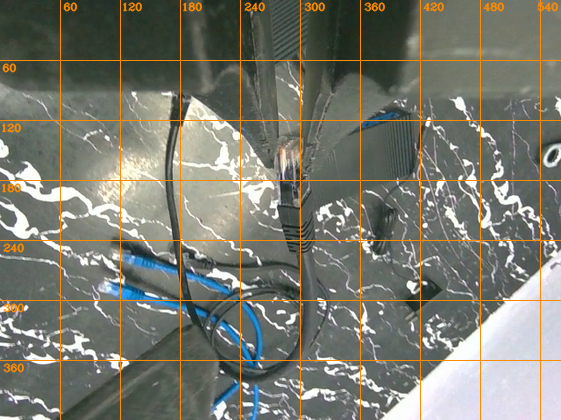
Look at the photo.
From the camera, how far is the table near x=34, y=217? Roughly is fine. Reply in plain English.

Looks like 0.33 m.

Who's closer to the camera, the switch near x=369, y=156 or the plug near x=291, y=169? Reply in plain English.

The plug is nearer the lens.

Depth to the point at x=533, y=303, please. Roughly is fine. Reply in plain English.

Estimated at 0.60 m.

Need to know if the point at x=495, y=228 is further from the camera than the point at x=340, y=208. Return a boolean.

true

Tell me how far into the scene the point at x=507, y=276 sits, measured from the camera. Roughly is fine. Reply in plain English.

It's roughly 0.58 m from the lens.

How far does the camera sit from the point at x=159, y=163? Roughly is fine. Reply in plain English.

I'd estimate 0.34 m.

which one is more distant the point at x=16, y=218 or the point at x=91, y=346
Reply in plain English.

The point at x=91, y=346, by depth.

